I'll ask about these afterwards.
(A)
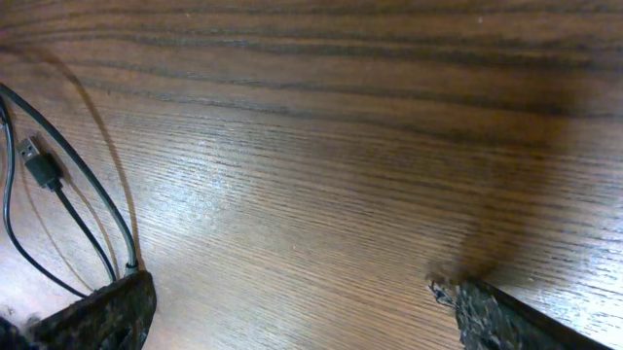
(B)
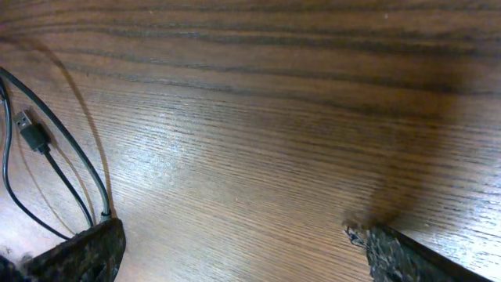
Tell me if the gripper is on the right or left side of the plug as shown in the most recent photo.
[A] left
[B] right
B
